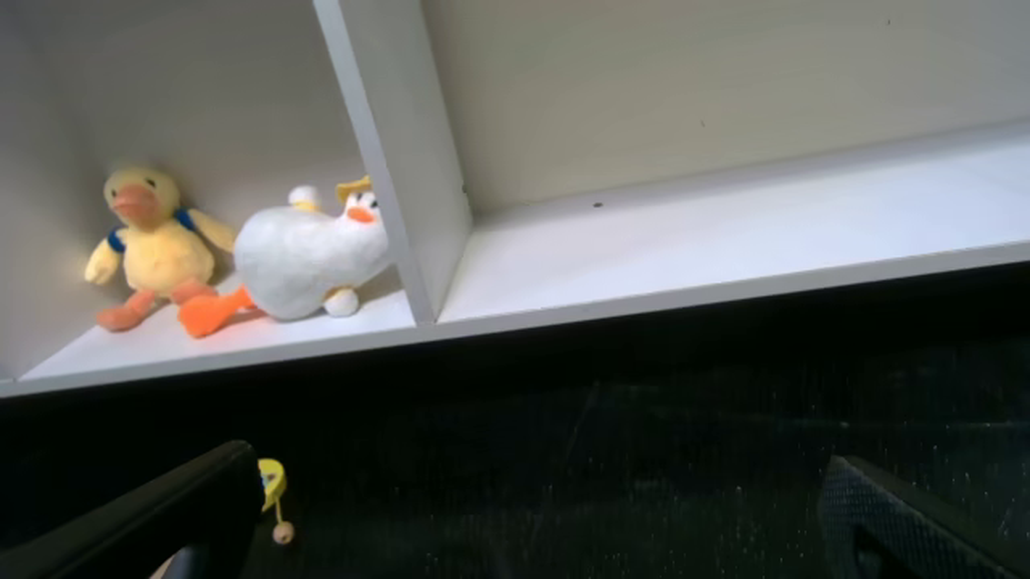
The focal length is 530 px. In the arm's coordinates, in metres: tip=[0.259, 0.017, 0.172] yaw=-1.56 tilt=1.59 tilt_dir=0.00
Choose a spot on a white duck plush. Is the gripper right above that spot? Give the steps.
White duck plush: at (313, 254)
Going straight down, the gripper lands: below the picture
Offset right in the picture: about -0.141 m
Offset up in the picture: about 0.241 m
Picture right, in the arm's axes = (cos(yaw), sin(yaw)) = (cos(-1.56), sin(-1.56)) = (0.011, -1.000)
Picture up, in the arm's axes = (-sin(yaw), cos(yaw)) = (1.000, 0.011)
Move = offset right * picture right + offset up * picture up = -0.141 * (0.011, -1.000) + 0.241 * (1.000, 0.011) = (0.239, 0.144) m
Target = tip + move = (0.259, 0.017) + (0.239, 0.144) = (0.498, 0.161) m
Length of the move = sqrt(0.239^2 + 0.144^2) = 0.279 m
Lined up (within 0.02 m)? 0.279 >= 0.02, so no
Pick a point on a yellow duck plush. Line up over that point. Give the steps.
Yellow duck plush: at (169, 259)
Going straight down, the gripper lands: below the picture
Offset right in the picture: about -0.301 m
Offset up in the picture: about 0.320 m
Picture right, in the arm's axes = (cos(yaw), sin(yaw)) = (cos(-1.56), sin(-1.56)) = (0.011, -1.000)
Picture up, in the arm's axes = (-sin(yaw), cos(yaw)) = (1.000, 0.011)
Move = offset right * picture right + offset up * picture up = -0.301 * (0.011, -1.000) + 0.320 * (1.000, 0.011) = (0.317, 0.305) m
Target = tip + move = (0.259, 0.017) + (0.317, 0.305) = (0.576, 0.322) m
Length of the move = sqrt(0.317^2 + 0.305^2) = 0.440 m
Lined up already (within 0.02 m)? 0.440 >= 0.02, so no
